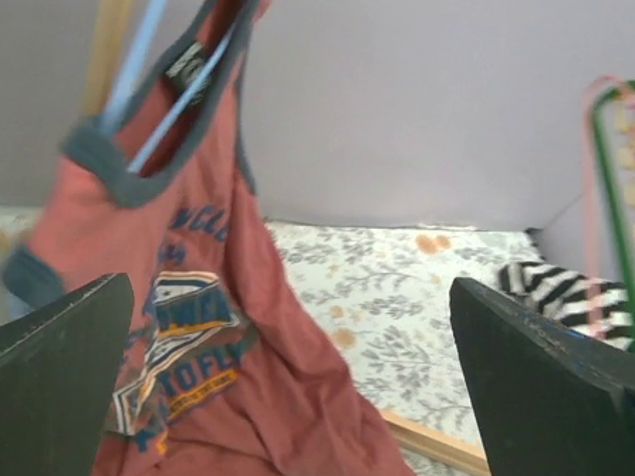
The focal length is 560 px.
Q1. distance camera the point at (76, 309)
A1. 114 mm

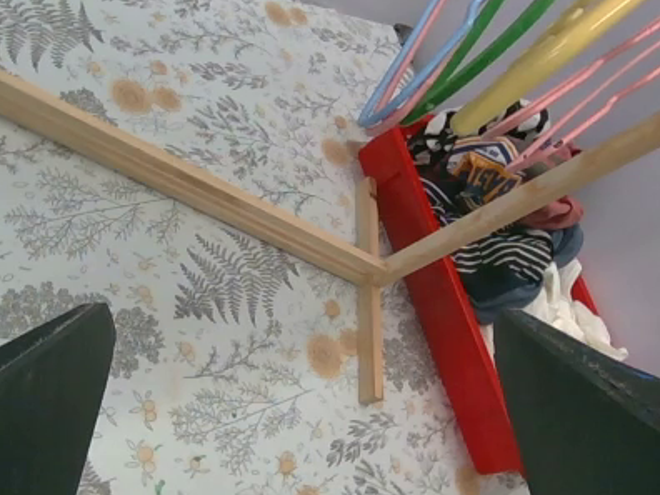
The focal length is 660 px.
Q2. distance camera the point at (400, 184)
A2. 758 mm

